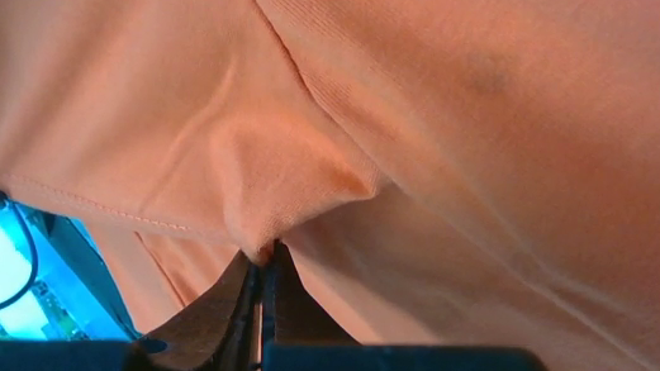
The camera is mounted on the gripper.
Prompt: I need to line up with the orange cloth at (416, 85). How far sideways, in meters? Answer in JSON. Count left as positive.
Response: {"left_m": -0.030}

